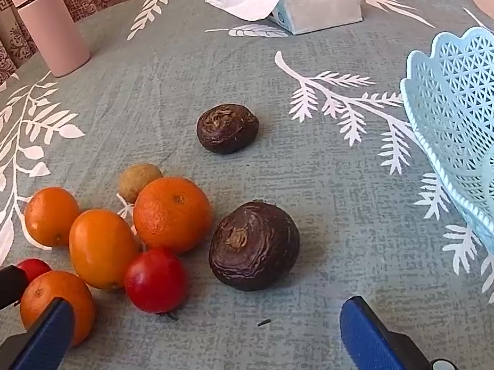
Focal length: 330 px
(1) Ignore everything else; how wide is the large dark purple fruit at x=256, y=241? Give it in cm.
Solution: 4.0
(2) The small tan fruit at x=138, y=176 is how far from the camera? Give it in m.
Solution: 0.186
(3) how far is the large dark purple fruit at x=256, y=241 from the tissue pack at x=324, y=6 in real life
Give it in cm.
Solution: 28.4
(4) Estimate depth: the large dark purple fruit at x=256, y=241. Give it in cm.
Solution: 13.1
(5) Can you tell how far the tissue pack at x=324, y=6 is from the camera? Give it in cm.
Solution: 27.4
